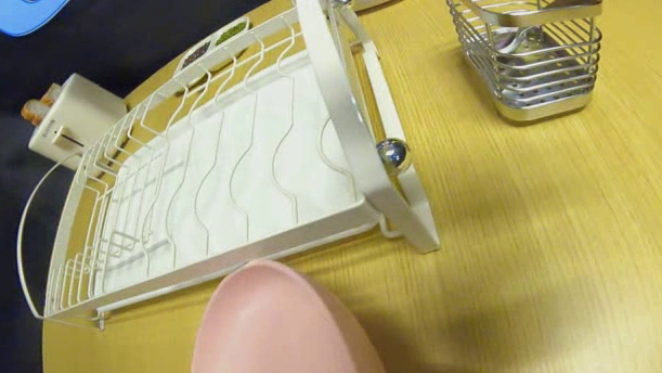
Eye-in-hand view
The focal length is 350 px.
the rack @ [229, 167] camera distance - 311 millimeters.
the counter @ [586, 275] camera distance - 131 millimeters.
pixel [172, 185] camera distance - 350 millimeters.
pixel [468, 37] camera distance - 196 millimeters.
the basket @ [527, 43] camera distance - 198 millimeters.
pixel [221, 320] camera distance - 194 millimeters.
